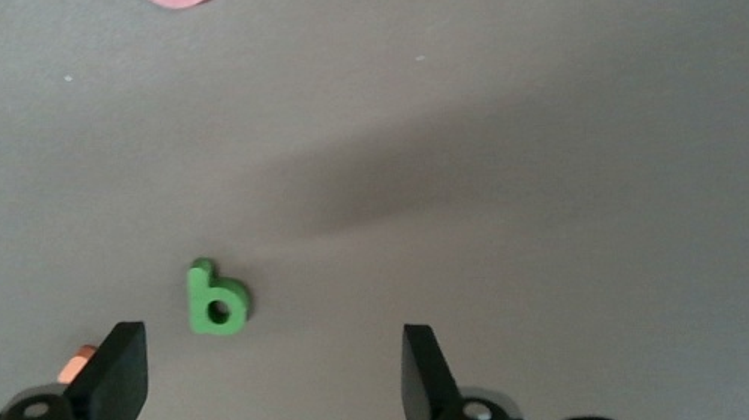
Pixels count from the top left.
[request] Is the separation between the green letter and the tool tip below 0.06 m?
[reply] No.
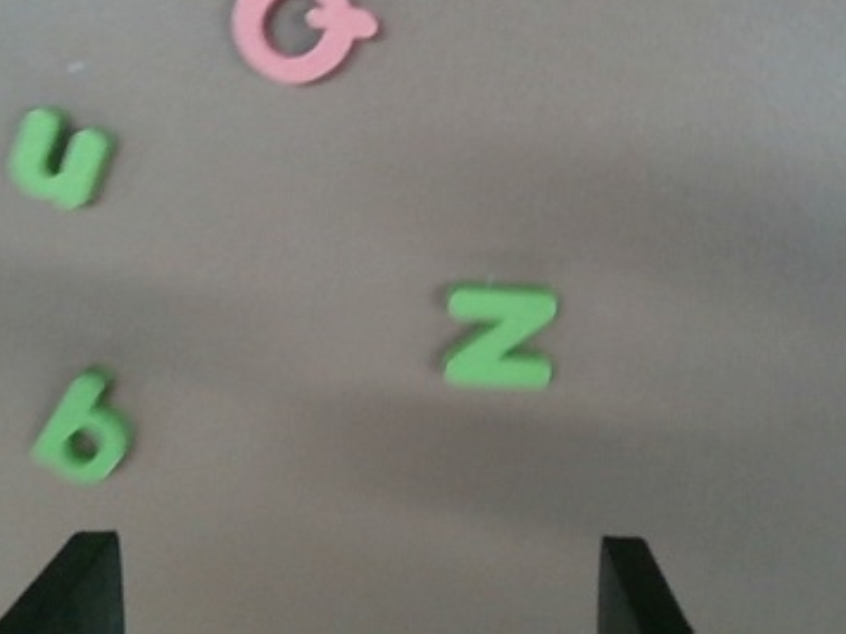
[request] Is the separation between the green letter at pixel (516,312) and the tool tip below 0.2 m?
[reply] Yes.
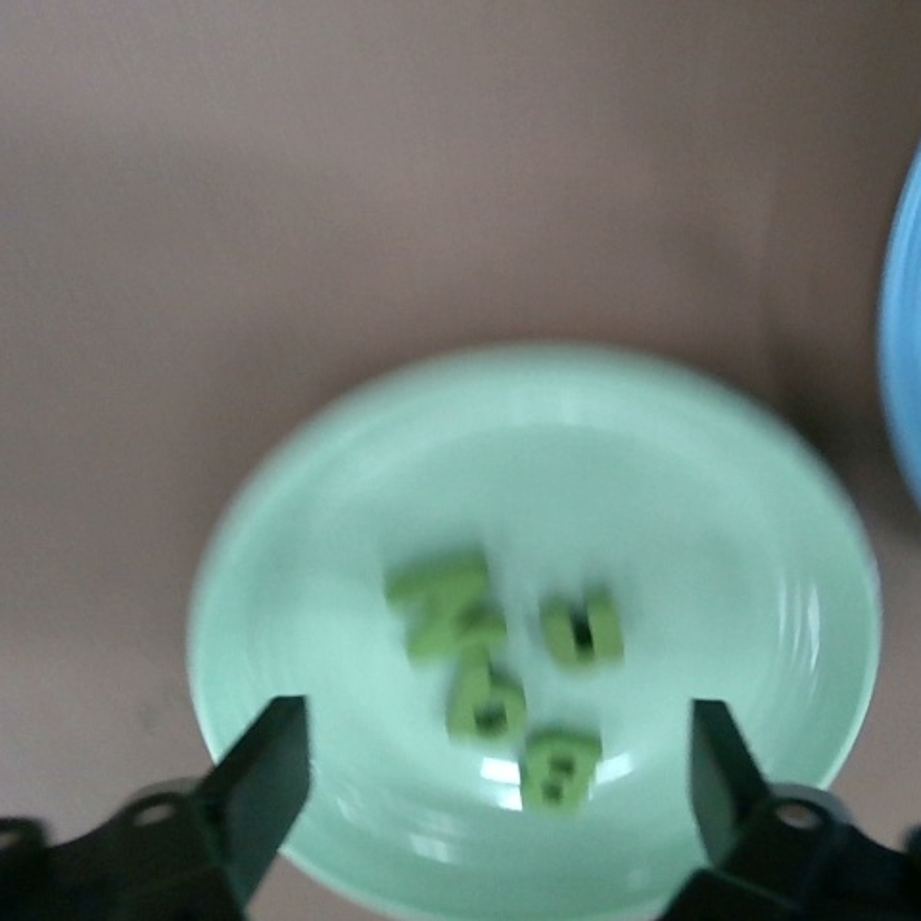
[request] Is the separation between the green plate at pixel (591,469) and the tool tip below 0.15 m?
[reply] Yes.
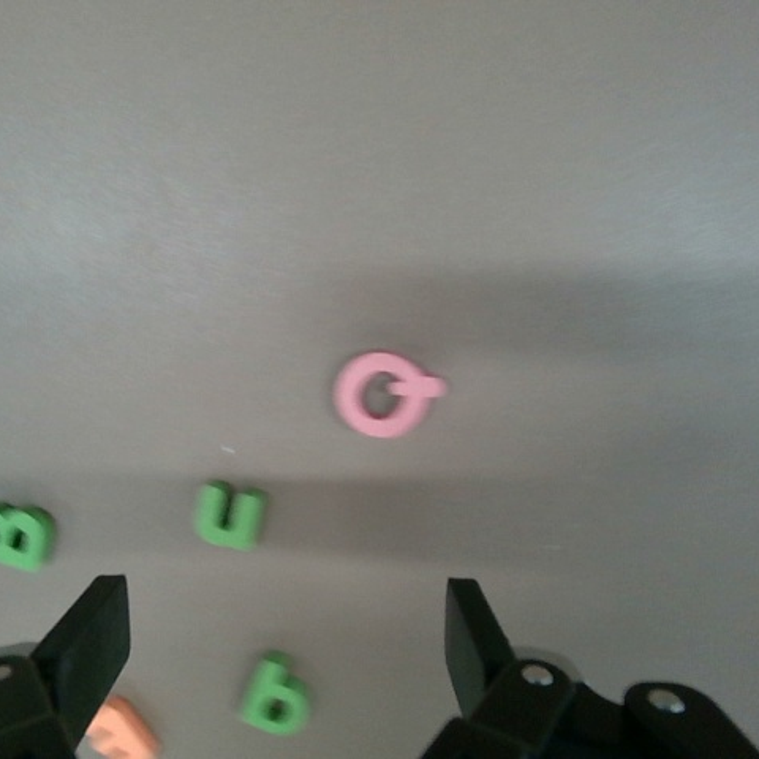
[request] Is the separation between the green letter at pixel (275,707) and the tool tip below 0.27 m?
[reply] Yes.
